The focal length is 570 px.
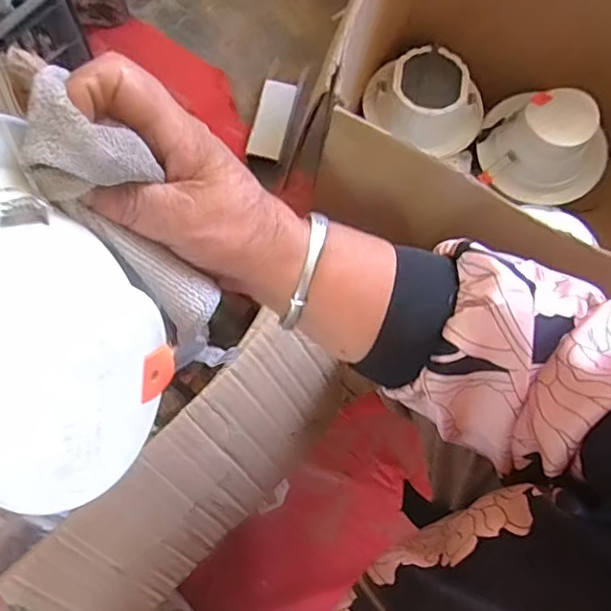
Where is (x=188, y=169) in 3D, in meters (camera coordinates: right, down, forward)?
(-0.053, -0.059, 0.264)

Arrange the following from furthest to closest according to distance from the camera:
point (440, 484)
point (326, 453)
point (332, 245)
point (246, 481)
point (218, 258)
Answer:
point (326, 453)
point (246, 481)
point (440, 484)
point (332, 245)
point (218, 258)

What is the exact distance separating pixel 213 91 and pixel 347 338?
792 mm

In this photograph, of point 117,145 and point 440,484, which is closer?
point 117,145

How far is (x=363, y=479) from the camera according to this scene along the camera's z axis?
31.55 inches

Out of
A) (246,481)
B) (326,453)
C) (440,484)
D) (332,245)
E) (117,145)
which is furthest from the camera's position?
(326,453)

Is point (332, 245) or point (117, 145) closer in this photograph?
point (117, 145)

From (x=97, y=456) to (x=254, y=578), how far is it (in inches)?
23.80

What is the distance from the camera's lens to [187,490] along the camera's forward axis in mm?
477

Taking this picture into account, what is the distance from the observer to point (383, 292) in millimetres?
303

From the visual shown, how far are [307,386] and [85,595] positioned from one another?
10.43 inches

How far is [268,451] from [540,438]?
0.289 metres

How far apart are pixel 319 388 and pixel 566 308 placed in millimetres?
262

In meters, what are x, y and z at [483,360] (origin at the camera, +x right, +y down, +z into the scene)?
(0.091, 0.030, 0.301)

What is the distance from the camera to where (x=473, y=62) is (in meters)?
1.063

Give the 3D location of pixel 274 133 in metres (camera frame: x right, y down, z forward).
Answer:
(-0.050, -0.255, 0.918)

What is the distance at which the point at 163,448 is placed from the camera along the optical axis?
453 mm

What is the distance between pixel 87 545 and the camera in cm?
43.5

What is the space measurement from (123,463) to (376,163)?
1.327 ft

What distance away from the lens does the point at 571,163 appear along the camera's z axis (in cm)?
89.4

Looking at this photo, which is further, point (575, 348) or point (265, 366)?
point (265, 366)

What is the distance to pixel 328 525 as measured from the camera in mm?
775

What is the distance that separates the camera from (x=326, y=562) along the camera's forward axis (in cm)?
75.7
